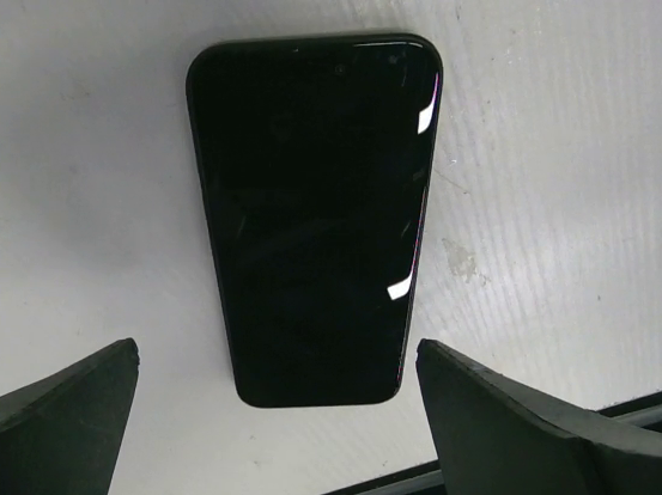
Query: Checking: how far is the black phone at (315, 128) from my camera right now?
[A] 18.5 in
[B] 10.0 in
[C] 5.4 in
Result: C
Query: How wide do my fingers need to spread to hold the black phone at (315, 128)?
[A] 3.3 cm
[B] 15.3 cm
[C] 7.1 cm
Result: C
